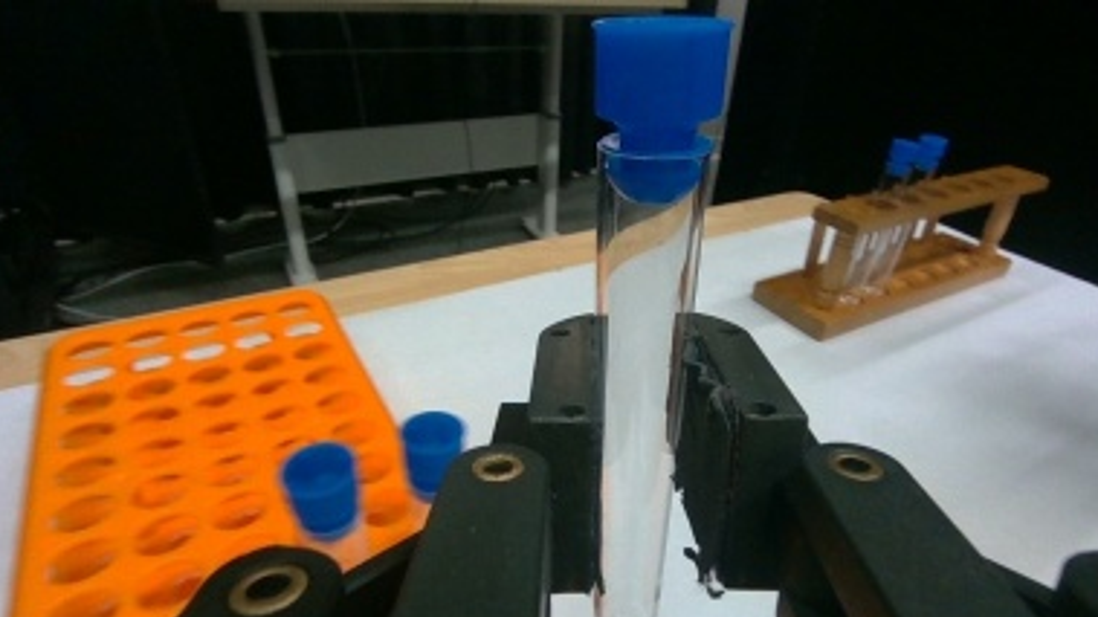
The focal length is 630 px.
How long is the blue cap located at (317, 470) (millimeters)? 21 millimetres.
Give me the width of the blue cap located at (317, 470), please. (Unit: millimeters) 13 millimetres.
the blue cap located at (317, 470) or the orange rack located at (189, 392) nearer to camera The blue cap.
